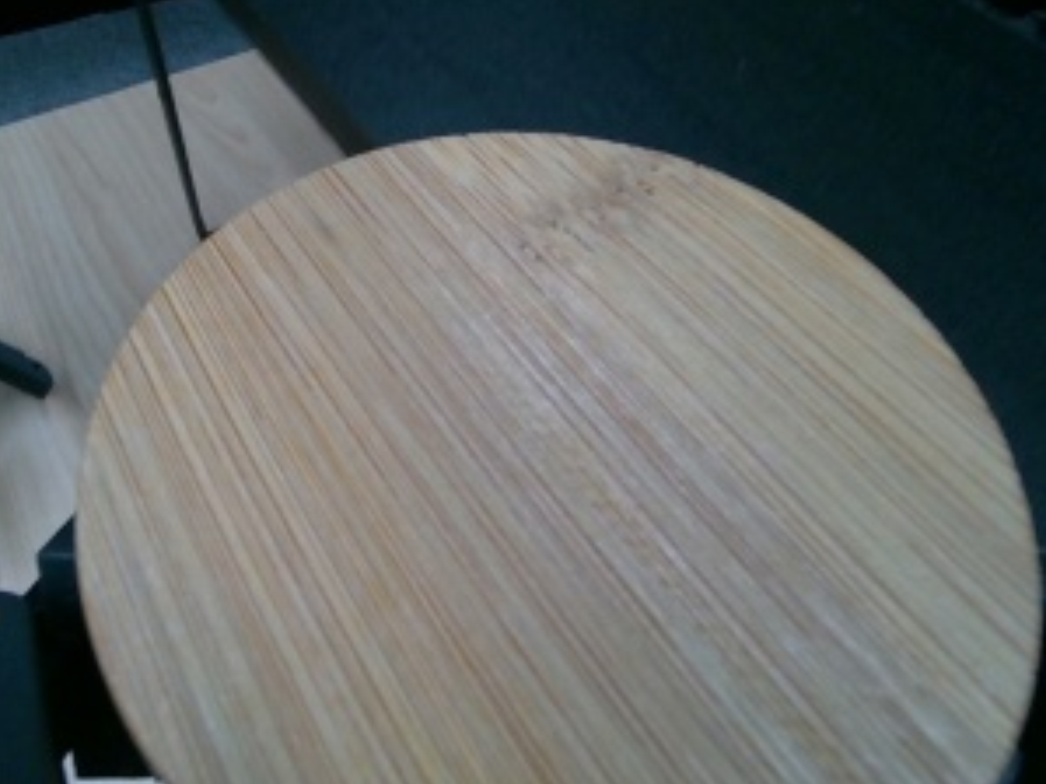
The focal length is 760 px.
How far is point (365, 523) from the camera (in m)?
0.067
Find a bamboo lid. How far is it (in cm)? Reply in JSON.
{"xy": [557, 467], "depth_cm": 6.9}
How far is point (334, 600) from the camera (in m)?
0.064
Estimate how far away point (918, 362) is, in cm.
7.4
